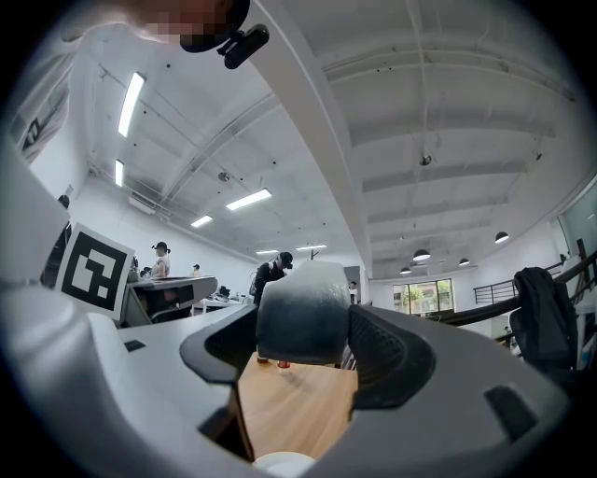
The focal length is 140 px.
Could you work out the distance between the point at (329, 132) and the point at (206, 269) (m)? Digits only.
6.884
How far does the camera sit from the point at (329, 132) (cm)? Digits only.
84.8
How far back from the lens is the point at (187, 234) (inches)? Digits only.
199.3
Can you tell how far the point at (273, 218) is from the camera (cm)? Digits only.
539.2
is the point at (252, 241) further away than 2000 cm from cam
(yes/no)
No
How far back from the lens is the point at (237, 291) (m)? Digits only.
6.747
